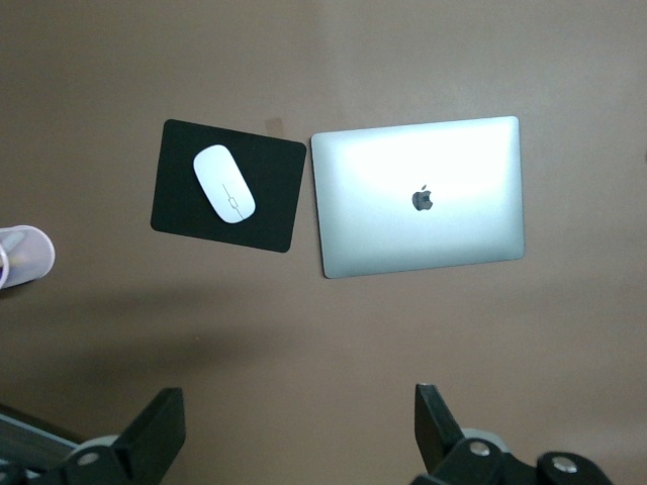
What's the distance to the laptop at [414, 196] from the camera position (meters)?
0.574

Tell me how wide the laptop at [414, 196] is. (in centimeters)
21.0

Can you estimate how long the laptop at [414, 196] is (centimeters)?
30.3

